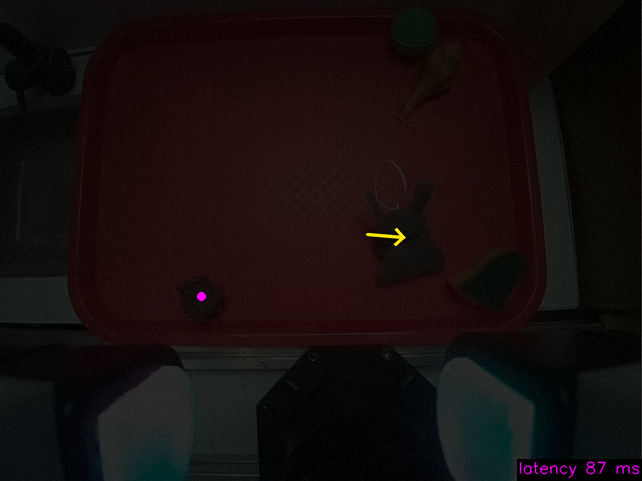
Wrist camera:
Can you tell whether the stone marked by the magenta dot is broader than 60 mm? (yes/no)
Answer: No
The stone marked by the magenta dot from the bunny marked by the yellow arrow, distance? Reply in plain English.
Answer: roughly 163 mm
